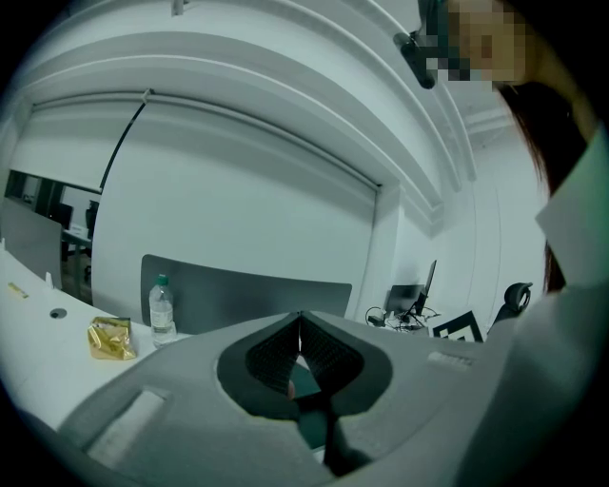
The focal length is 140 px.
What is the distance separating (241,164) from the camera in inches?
25.88

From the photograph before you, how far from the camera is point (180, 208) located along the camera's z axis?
539 mm

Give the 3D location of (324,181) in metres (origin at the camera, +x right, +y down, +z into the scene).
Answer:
(0.137, -0.398, 0.890)

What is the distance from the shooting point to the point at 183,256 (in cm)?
55.3

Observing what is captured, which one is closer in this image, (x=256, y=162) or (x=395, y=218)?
(x=256, y=162)

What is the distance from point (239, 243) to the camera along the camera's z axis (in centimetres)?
67.3

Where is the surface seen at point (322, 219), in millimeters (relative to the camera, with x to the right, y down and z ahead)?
(119, -143, 888)

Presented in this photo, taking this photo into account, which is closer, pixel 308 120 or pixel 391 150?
pixel 308 120

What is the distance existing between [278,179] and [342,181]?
473 millimetres

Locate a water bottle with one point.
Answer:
(163, 308)

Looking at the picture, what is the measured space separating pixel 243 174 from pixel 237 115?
363 mm

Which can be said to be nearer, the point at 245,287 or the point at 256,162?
the point at 245,287

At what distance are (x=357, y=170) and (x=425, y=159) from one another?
0.94 metres

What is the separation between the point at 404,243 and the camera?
3.571 feet

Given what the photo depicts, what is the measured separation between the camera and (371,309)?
0.93 meters

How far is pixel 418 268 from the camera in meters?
1.28

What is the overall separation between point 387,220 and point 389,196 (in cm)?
21.0

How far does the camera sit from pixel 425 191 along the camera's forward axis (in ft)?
4.16
